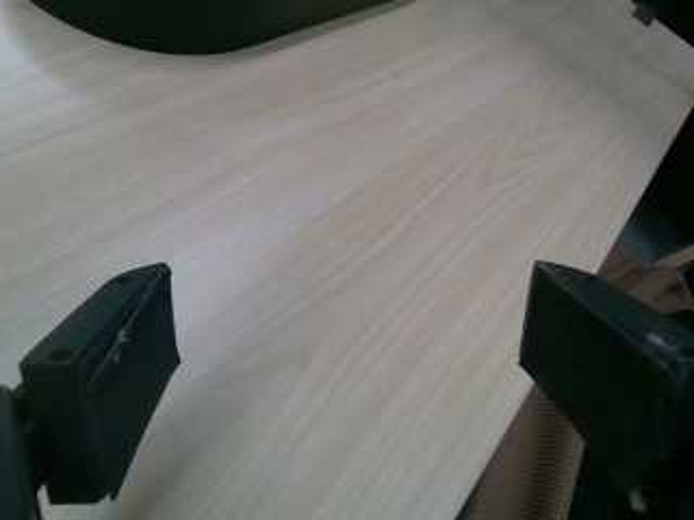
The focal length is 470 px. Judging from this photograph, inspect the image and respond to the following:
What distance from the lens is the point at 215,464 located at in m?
0.132

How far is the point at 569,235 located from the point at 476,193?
0.184 feet

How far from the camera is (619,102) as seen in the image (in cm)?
36.8

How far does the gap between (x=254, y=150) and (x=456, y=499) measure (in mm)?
152

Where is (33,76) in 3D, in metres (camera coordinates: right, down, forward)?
(-0.123, -0.072, 0.173)

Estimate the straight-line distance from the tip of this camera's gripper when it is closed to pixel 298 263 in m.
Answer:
0.068

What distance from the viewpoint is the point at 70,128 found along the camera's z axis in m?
0.168

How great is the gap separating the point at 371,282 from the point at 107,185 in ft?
0.347

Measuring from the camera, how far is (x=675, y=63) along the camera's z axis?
1.523 ft

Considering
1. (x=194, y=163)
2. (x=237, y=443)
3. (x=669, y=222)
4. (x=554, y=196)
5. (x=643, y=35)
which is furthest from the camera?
(x=669, y=222)

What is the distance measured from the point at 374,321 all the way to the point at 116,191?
0.106m

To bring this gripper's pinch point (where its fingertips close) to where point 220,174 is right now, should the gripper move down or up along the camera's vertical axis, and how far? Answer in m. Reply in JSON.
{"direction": "up", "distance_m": 0.042}

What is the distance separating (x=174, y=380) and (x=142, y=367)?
64 mm

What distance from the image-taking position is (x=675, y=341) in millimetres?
70

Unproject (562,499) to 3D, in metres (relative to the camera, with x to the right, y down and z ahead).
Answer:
(0.104, 0.117, 0.238)

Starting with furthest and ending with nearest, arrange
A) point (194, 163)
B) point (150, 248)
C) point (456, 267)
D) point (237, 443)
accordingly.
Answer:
point (456, 267) > point (194, 163) > point (150, 248) > point (237, 443)

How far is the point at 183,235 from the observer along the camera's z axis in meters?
0.165

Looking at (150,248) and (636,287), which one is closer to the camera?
(150,248)

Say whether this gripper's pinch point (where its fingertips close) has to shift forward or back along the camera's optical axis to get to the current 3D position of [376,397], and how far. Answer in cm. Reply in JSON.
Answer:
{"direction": "forward", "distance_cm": 5.0}

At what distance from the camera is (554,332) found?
90 millimetres

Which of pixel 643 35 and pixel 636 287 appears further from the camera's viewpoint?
pixel 643 35

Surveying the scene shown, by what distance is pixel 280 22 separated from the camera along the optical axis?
0.238m

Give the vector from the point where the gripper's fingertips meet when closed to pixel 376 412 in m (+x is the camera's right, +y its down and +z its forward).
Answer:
(0.011, 0.044, 0.047)

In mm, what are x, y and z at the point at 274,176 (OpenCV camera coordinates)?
(-31, -35, 197)

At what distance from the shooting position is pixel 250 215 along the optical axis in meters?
0.182

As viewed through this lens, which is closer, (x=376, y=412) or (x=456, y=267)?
(x=376, y=412)

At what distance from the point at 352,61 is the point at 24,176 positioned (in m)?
0.177
